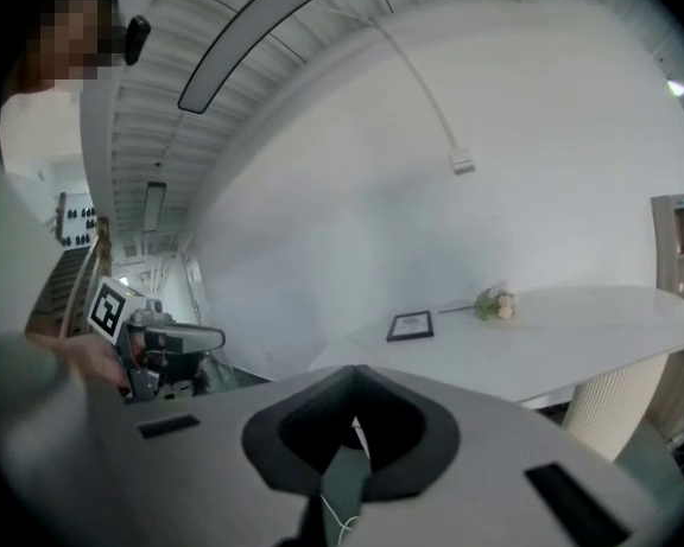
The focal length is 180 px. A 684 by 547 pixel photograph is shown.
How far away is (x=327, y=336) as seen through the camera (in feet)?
3.580

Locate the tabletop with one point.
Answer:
(539, 332)

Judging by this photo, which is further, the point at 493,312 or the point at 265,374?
the point at 265,374

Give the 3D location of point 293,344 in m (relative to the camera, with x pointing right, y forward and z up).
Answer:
(-0.369, 1.287, -0.538)

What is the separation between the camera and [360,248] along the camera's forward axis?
875 millimetres

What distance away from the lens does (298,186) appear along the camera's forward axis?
1.026 m

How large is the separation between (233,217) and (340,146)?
3.894 feet

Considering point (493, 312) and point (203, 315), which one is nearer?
point (493, 312)

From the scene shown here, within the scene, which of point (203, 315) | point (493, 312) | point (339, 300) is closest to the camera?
point (493, 312)

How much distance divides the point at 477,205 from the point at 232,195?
185.3cm

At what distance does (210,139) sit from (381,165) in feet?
6.001

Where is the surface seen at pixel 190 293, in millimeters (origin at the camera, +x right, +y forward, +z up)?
(-2797, 2780, -355)

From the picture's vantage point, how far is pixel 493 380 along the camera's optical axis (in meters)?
0.245

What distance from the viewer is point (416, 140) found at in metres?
0.648

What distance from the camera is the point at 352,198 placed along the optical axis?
0.857 m

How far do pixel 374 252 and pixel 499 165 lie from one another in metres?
0.664

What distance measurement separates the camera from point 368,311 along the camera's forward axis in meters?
0.905

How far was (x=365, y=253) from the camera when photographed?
866 mm
